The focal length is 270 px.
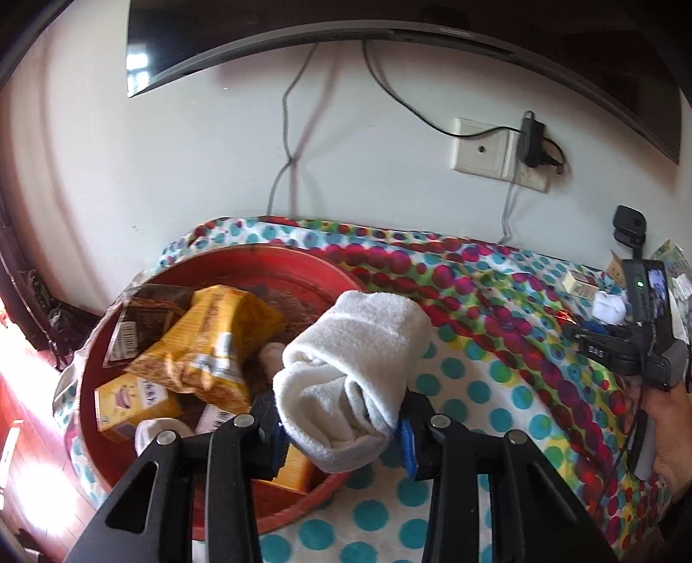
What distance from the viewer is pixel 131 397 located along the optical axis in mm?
168

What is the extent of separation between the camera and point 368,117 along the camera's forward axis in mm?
326

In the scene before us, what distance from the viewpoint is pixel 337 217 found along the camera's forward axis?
17.66 inches

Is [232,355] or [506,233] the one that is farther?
[506,233]

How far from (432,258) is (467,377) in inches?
6.52

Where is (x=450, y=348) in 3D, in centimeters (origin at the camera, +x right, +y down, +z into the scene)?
(11.0, 5.0, 25.0)

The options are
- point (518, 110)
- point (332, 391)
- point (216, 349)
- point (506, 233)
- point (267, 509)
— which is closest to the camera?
point (332, 391)

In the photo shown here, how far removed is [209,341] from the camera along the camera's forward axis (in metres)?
0.194

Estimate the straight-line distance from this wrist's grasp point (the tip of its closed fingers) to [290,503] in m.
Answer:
0.117

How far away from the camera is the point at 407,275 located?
333 millimetres

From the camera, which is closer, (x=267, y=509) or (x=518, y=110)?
(x=267, y=509)

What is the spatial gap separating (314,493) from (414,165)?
0.418 m

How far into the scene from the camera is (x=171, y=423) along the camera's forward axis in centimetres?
14.1

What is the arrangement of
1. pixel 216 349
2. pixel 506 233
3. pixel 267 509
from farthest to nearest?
pixel 506 233, pixel 216 349, pixel 267 509

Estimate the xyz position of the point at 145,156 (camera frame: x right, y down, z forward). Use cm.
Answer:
(-43.3, -31.5, 40.4)

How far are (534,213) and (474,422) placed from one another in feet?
1.236

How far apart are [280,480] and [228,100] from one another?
51.0 cm

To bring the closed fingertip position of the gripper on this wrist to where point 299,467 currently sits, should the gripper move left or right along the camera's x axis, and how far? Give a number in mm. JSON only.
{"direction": "left", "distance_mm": 27}

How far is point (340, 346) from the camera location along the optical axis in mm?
92

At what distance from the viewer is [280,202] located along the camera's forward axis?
44.6 cm

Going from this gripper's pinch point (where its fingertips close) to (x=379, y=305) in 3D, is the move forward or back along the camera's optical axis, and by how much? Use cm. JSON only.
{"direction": "back", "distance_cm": 2.3}

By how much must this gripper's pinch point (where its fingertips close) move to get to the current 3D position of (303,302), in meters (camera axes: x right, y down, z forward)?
(-0.043, -0.030, 0.173)

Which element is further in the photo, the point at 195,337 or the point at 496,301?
the point at 496,301

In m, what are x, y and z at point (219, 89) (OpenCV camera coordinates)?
(-0.206, -0.355, 0.311)

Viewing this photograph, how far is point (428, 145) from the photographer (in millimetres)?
336

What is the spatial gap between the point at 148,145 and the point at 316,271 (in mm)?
491

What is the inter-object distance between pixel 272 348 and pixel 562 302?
0.385m
